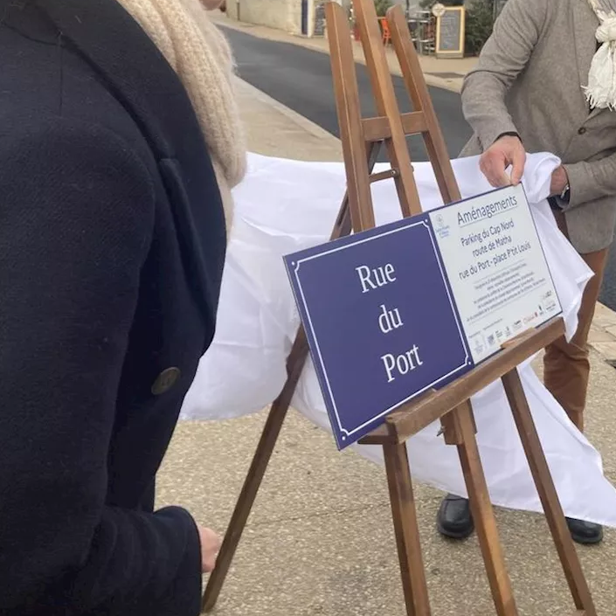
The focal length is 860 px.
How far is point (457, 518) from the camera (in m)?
2.822
